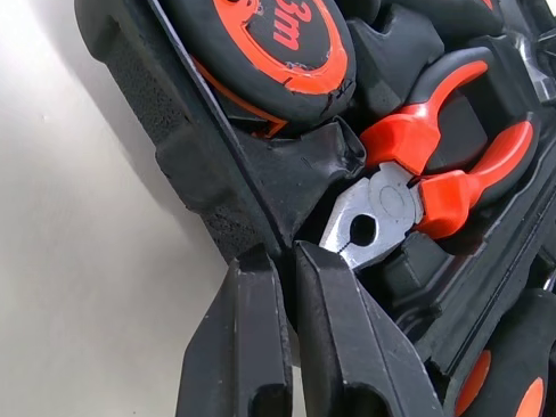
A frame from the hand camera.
- I need the actual distance from point x=353, y=385 to point x=285, y=125, not the on-screen one.
- 7.0 centimetres
- What's the camera depth reading for point x=248, y=338?
- 6.5 centimetres
- What is the depth value of point x=407, y=177?
- 13.8 centimetres
- Give the depth of point x=285, y=125 relative to the camera.
- 11.3 centimetres
- Point x=452, y=405 vs point x=498, y=256: is the first one farther from the camera?
- No
- point x=353, y=385 vs point x=466, y=211, which is further away
- Point x=466, y=211
- Not the pixel distance, the real one: how far is point x=248, y=338 from point x=452, y=405?
- 8.0 centimetres
